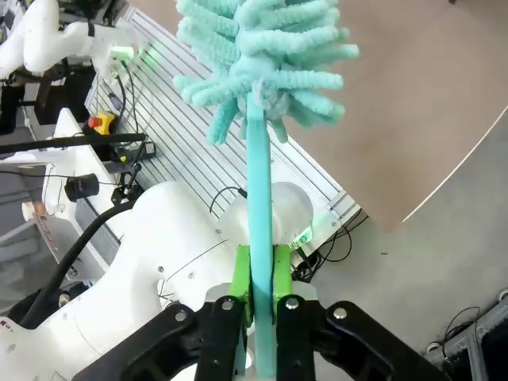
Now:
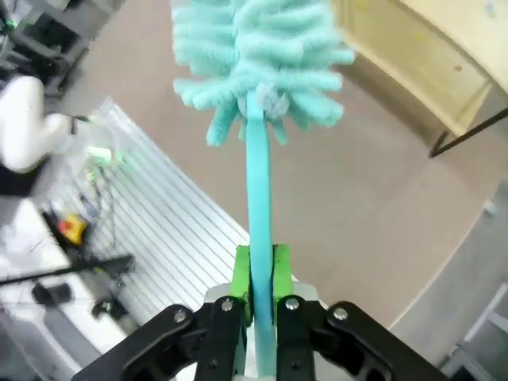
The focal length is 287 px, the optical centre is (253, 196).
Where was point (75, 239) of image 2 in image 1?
[104, 131]
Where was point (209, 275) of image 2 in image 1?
[221, 153]
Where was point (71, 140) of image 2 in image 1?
[90, 41]
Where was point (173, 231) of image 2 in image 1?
[188, 111]
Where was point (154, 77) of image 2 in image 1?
out of view
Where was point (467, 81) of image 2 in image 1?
out of view
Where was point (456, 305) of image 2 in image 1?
out of view
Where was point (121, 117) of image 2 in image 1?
[142, 16]
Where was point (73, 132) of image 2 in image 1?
[91, 35]
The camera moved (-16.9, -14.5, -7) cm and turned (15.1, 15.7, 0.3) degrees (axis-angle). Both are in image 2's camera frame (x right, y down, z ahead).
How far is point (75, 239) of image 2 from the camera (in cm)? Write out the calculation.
Match in image 1: (104, 131)
Lens distortion: too large to triangulate
Estimated depth ≈ 85.0 cm
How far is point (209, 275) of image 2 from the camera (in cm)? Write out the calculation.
Match in image 1: (221, 153)
Lens distortion: small
Without the rotation = (221, 153) rotated by (-15.1, -15.7, -0.3) degrees = (137, 230)
Disparity in x = 137 - 209 = -72 px
Pixels from centre = 137 - 253 = -116 px
Depth = (focal length × move right - pixels from centre × move ahead) / disparity = (287 × (-16.9) - (-116) × (-7)) / (-72) = (-4850.3 - 812) / (-72) = -5662.3 / (-72) = 78.6 cm
